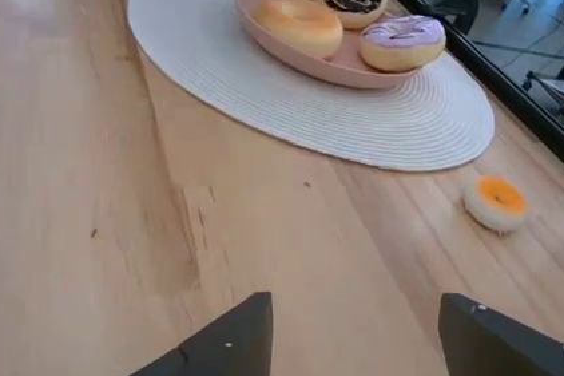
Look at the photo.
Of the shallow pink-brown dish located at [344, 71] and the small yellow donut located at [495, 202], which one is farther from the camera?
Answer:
shallow pink-brown dish
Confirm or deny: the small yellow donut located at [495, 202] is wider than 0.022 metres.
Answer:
yep
